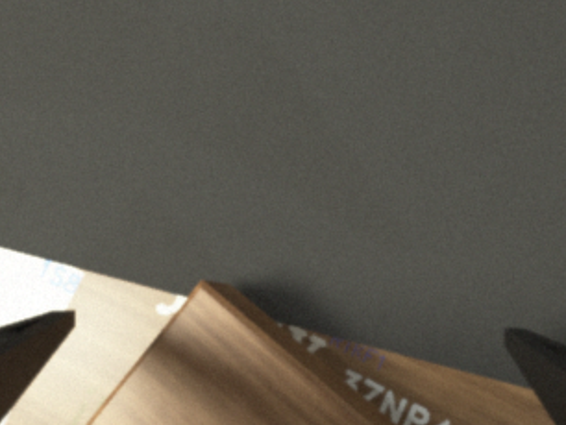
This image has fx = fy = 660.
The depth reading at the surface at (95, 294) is 19.9 cm.
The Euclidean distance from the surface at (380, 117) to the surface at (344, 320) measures 6.0 cm.
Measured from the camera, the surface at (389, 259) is 18.7 cm away.
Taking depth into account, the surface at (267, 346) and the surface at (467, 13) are 11.5 cm apart.
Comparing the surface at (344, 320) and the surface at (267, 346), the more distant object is the surface at (344, 320).
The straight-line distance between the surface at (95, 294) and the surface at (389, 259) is 8.7 cm.
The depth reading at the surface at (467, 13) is 19.4 cm.
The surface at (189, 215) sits 19.8 cm from the camera.
